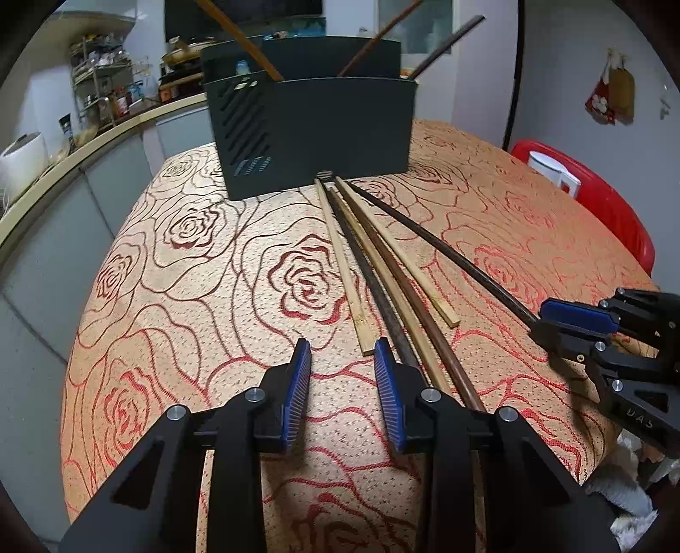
Input: Say which is nearer to the lens: the point at x=211, y=258 or the point at x=395, y=175.
Output: The point at x=211, y=258
Input: What is the distance between the point at x=261, y=328 and the point at x=211, y=258, measured point to point? Report lengths in centimeters.
Output: Approximately 8.1 centimeters
Input: Camera distance of the point at x=295, y=323? Report lengths in centimeters.
Output: Approximately 14.4 centimeters
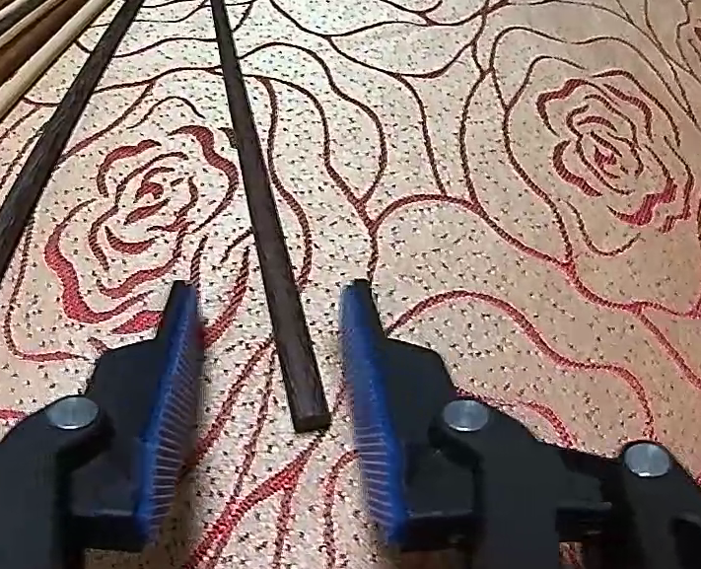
Input: Say which is nearer to the lens: the point at x=367, y=260 or the point at x=599, y=528.
Output: The point at x=599, y=528
Input: What is the distance between the point at x=329, y=468 and the point at x=485, y=65, measured point to point? Report lengths in centimeters.
Output: Approximately 14.9 centimeters
Input: Camera distance of the point at x=358, y=568? Report lengths in centimeters.
Output: Approximately 10.4 centimeters
